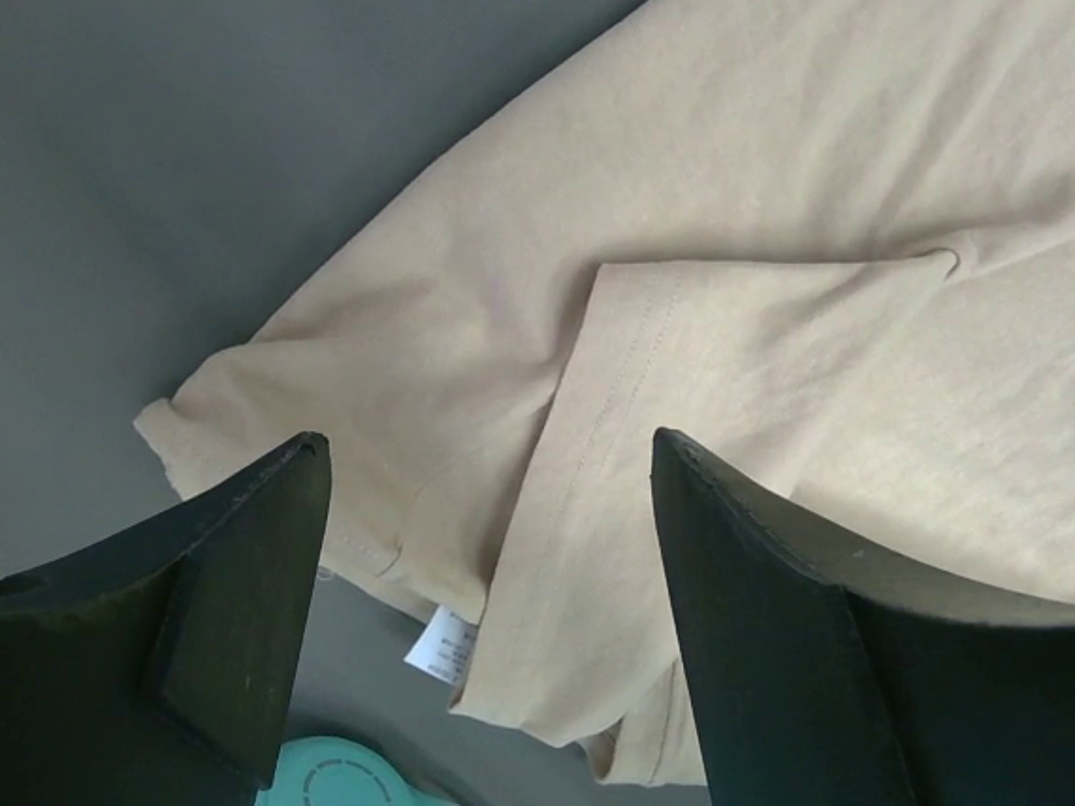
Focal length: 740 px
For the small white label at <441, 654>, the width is 2.0cm.
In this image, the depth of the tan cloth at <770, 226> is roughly 22.0cm.
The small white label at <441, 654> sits 26.2cm from the camera.
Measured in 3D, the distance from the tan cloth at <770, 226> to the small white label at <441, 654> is 18.2cm.
